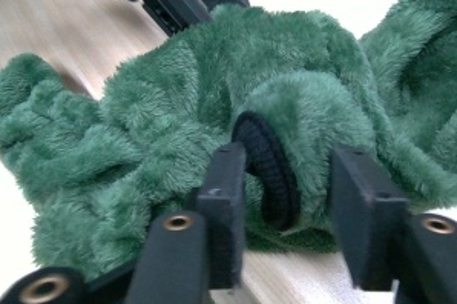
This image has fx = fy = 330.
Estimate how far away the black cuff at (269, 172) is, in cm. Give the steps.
Actual span ≈ 3.7 cm
Endpoints: (245, 113), (291, 225)
Apparent span = √((291 − 245)² + (225 − 113)²) = 121 px
Depth = focal length × actual span ÷ apparent span = 330 × 3.7 ÷ 121 = 10.1 cm
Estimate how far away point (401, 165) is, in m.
0.10
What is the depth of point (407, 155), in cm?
9.9
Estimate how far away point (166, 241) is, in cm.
6.2
